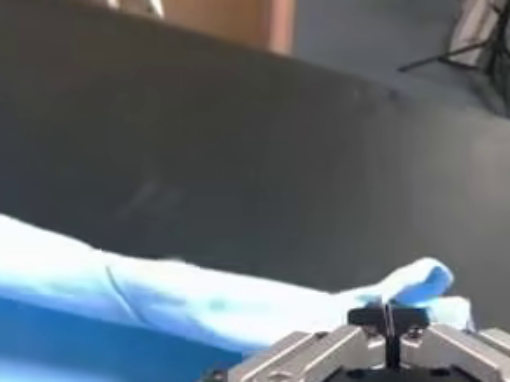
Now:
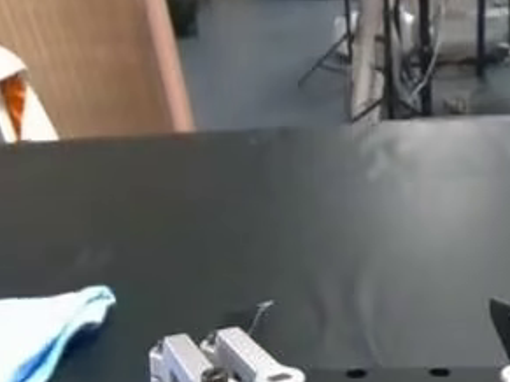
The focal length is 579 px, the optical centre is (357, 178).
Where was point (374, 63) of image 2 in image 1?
[493, 1]
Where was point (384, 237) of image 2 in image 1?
[473, 282]
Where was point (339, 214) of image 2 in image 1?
[429, 231]
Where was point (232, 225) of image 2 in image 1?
[310, 201]
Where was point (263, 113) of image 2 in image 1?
[362, 12]
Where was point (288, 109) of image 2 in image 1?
[388, 17]
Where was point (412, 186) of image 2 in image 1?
out of view
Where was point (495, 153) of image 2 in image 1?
out of view
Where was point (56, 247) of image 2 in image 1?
[122, 162]
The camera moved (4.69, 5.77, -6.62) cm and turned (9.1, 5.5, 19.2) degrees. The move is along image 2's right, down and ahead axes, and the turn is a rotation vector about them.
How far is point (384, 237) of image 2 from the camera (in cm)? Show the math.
In image 1: (473, 282)
Lens distortion: small
Corrected for the turn = (473, 282) rotated by (-9.1, -5.5, -19.2) degrees = (464, 340)
Parallax in y = 340 - 237 = 103 px
Pixels from centre = 340 - 178 = 162 px
Depth = (focal length * move down - pixels from centre * move ahead) / parallax = (579 * 5.77 - 162 * (-6.62)) / 103 = (3340.83 - (-1072.44)) / 103 = 4413.27 / 103 = 42.8 cm
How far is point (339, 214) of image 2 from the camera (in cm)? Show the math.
In image 1: (429, 231)
Lens distortion: small
Corrected for the turn = (429, 231) rotated by (-9.1, -5.5, -19.2) degrees = (404, 305)
Parallax in y = 305 - 214 = 91 px
Pixels from centre = 305 - 178 = 127 px
Depth = (focal length * move down - pixels from centre * move ahead) / parallax = (579 * 5.77 - 127 * (-6.62)) / 91 = (3340.83 - (-840.74)) / 91 = 4181.57 / 91 = 46.0 cm
